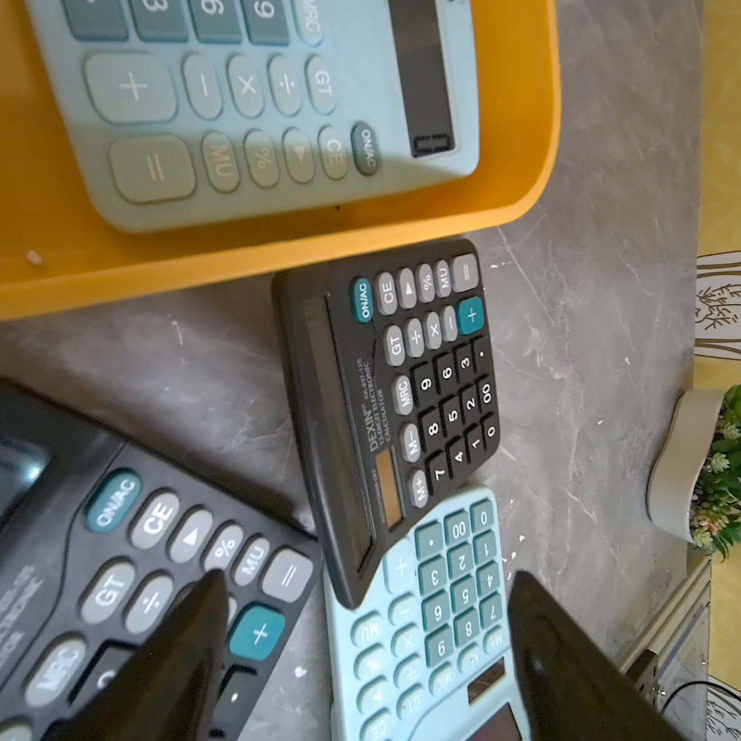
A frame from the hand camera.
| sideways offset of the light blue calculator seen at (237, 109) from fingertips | Left by 4.2 cm. |
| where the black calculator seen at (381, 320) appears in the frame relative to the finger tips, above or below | Above. |
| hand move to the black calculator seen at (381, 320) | Right by 0.8 cm, up by 2.2 cm, forward by 10.4 cm. |
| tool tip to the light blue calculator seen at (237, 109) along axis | 9.7 cm. |
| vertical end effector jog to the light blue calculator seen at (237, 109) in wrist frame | Up by 9.5 cm. |
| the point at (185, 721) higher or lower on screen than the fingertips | Lower. |
